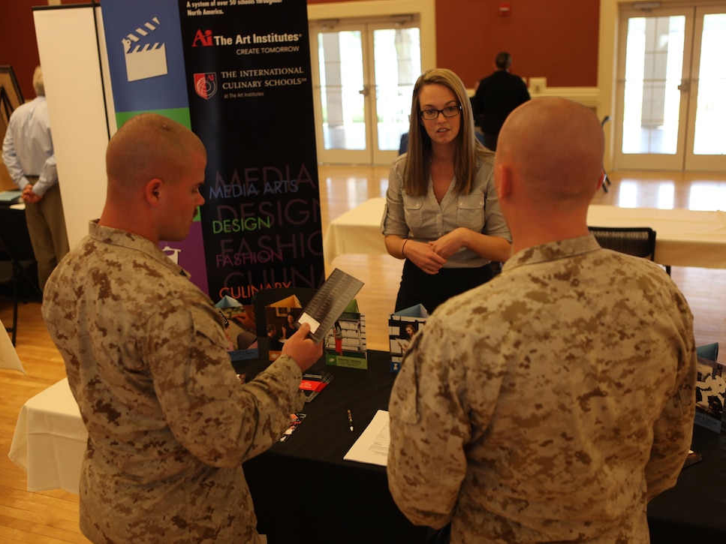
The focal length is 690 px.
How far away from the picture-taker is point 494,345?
1056 millimetres

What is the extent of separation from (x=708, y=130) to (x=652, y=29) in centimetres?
157

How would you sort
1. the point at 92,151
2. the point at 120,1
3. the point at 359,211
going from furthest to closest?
the point at 359,211, the point at 92,151, the point at 120,1

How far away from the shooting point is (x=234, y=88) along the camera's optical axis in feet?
9.36

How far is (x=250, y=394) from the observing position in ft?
4.73

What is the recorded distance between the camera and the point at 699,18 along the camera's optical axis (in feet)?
29.7

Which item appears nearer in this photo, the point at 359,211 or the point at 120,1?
the point at 120,1

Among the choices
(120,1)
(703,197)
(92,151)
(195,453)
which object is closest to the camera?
(195,453)

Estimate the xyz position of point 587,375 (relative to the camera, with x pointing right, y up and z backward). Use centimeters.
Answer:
(35, -16, -108)

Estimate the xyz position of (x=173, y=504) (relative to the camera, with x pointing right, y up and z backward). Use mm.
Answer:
(-410, -502, -1476)

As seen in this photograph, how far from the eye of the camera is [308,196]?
308cm

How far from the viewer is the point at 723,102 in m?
9.26

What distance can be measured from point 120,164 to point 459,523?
948 millimetres

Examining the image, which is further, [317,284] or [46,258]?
[46,258]

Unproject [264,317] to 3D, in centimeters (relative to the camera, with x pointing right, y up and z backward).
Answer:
(-35, -16, -243)

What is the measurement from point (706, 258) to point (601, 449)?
124 inches

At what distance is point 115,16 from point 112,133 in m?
0.63

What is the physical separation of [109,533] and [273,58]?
6.65 ft

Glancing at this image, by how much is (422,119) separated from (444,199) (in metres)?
0.30

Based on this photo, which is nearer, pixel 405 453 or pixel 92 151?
pixel 405 453

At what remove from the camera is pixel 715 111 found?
933cm

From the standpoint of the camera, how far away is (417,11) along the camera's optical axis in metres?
10.2

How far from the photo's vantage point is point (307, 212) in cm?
310
